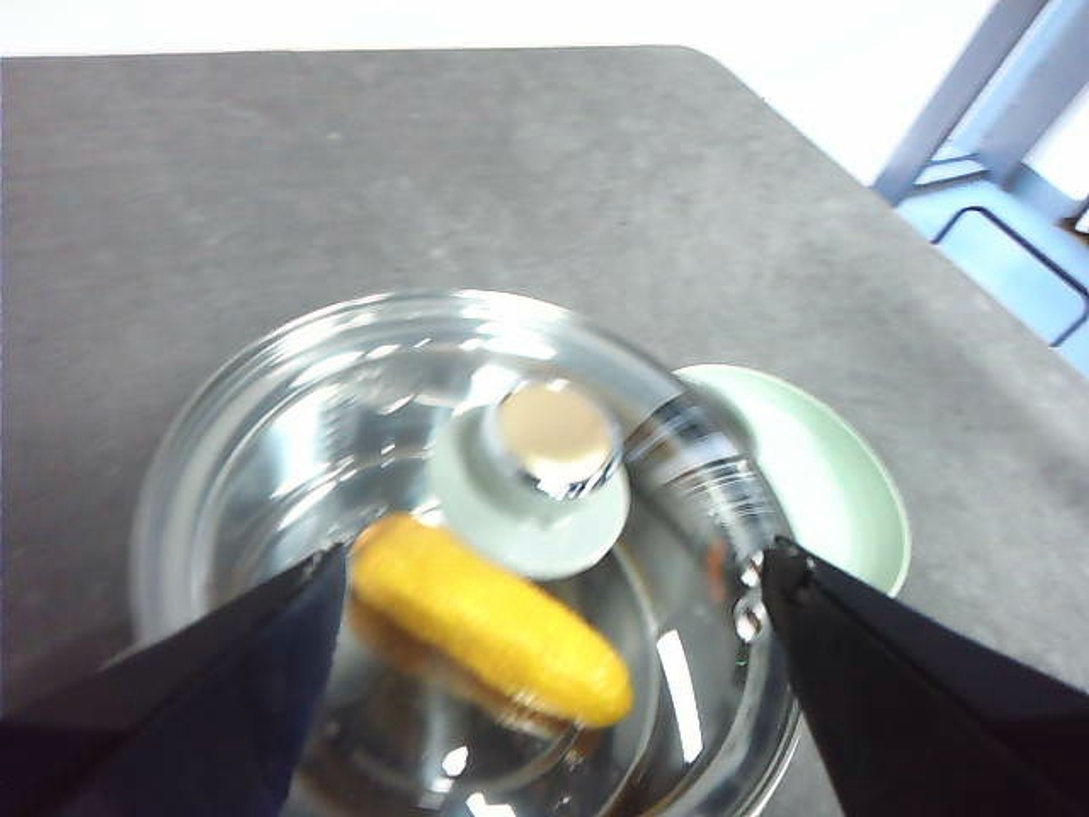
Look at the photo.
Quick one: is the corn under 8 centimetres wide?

yes

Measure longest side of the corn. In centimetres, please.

10.4

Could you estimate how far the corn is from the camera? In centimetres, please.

23.7

